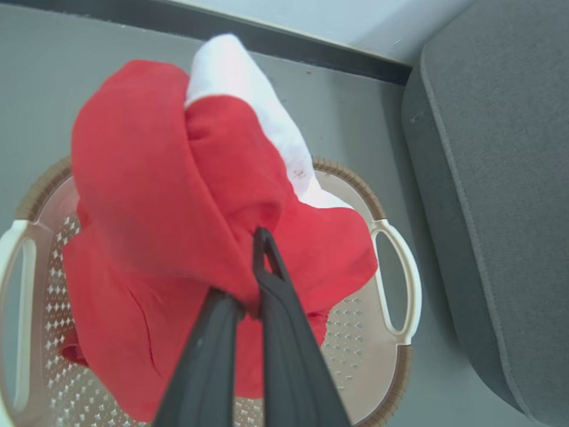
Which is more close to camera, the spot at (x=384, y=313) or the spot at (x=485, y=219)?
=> the spot at (x=384, y=313)
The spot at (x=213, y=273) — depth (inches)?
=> 3.2 inches
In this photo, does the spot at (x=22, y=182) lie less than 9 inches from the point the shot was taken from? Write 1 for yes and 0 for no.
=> 0
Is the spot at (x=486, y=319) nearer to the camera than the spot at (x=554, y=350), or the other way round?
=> the spot at (x=554, y=350)
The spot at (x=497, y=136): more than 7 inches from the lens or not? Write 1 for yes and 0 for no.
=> 1
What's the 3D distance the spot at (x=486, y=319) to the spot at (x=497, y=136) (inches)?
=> 9.4 inches
